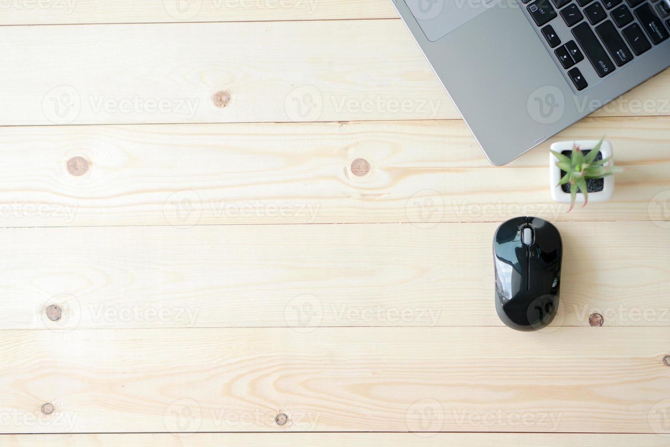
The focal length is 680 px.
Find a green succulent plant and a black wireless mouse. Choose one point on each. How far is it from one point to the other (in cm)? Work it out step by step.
Green succulent plant: at (583, 169), depth ≈ 57.1 cm
Black wireless mouse: at (527, 272), depth ≈ 59.3 cm
Gap across the image ≈ 9.7 cm
Depth gap = 59.3 - 57.1 = 2.2 cm
Straight-line distance = √(gap across the image² + depth gap²) = √(9.7² + 2.2²) = 9.9 cm
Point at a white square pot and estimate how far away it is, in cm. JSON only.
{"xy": [557, 172], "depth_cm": 60.3}
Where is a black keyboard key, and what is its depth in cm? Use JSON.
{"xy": [593, 49], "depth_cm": 59.1}
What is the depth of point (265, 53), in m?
0.654
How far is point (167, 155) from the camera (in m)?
0.650
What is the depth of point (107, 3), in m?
0.660
